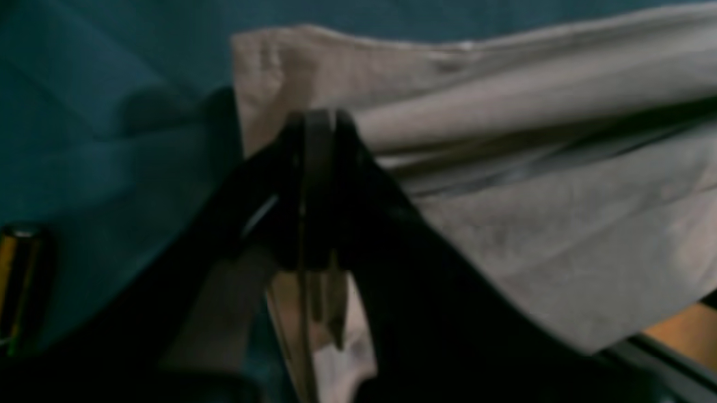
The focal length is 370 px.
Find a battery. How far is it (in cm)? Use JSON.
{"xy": [11, 289], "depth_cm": 13.9}
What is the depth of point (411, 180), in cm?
16.6
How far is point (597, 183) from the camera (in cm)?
18.0
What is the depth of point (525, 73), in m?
0.17
